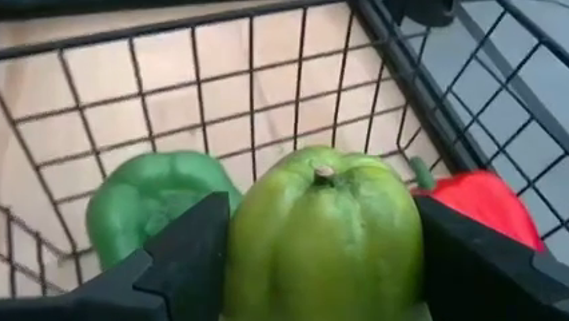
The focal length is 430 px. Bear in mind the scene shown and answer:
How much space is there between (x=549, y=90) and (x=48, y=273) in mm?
1928

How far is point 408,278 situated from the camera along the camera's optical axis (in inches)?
3.37

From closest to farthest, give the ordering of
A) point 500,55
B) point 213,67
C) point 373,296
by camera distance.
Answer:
point 373,296 < point 213,67 < point 500,55

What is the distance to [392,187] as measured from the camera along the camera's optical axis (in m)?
0.09

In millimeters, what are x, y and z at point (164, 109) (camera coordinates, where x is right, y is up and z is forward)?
(-88, 38, 319)

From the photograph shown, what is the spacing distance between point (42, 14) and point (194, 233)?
0.36 m

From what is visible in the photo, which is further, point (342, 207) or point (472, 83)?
point (472, 83)

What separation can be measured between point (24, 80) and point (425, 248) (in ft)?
1.07

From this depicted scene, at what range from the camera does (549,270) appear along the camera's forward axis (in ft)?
0.23

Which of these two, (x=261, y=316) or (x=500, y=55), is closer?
(x=261, y=316)

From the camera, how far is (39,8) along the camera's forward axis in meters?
0.35

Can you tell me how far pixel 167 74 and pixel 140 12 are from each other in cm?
8.0

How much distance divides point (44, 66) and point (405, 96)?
0.28 meters

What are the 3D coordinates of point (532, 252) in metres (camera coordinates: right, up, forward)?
(0.044, -0.016, 0.078)

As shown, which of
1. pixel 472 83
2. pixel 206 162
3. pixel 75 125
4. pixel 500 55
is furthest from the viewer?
pixel 500 55

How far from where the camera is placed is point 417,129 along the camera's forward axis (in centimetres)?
32.8

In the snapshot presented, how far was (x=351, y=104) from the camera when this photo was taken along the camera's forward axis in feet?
1.13

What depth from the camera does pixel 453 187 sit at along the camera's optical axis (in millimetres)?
217

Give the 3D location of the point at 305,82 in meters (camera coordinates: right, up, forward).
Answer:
(0.017, 0.064, 0.353)

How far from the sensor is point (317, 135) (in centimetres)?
32.1

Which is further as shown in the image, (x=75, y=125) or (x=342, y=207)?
(x=75, y=125)

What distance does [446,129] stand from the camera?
12.30 inches

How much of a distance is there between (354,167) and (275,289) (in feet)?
0.10
